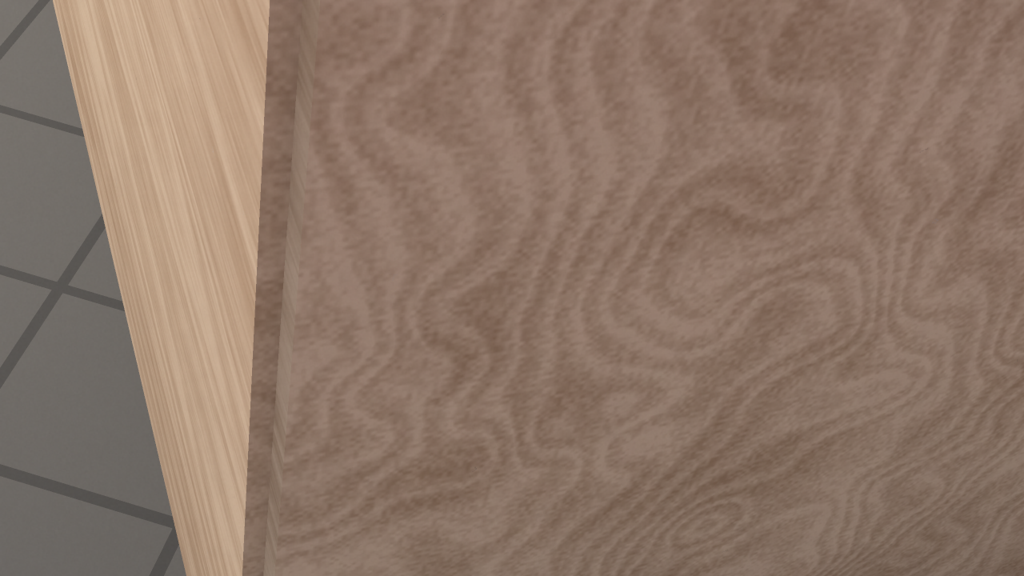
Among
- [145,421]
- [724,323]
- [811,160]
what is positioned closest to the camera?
[811,160]

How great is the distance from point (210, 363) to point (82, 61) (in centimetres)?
16.8

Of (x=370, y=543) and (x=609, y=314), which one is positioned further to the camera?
(x=370, y=543)

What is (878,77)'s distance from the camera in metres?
0.182

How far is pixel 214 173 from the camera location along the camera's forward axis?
0.198 m

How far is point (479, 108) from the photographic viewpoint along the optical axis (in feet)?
0.531

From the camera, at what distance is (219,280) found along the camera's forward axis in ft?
0.681

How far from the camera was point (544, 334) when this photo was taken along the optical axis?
0.651 feet

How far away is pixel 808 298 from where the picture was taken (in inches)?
8.45

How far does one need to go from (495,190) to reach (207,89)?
0.152ft

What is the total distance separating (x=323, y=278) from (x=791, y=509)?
12.6 cm

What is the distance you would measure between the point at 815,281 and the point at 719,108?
46 millimetres

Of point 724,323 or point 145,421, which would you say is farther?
point 145,421

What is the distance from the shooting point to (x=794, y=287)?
211 millimetres

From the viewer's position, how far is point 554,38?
15.8 centimetres

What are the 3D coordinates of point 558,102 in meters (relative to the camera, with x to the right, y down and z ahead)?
(0.005, -0.021, 0.165)

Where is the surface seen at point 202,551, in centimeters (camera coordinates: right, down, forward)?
(-6.0, 5.1, 27.8)

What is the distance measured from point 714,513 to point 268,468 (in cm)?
8.7

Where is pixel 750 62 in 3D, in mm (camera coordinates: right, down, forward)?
(28, -27, 171)

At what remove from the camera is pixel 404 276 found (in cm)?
17.9

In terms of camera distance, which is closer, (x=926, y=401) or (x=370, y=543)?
(x=370, y=543)

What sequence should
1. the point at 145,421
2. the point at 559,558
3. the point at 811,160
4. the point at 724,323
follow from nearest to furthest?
the point at 811,160 < the point at 724,323 < the point at 559,558 < the point at 145,421

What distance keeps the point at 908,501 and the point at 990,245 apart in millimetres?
78
